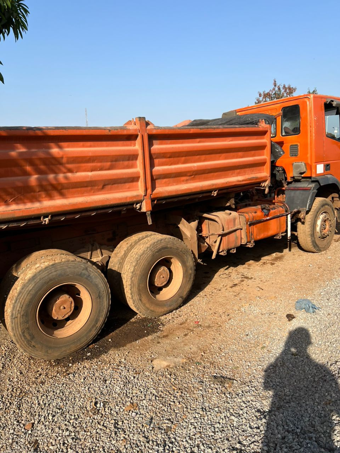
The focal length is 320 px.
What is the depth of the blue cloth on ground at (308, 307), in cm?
417.6
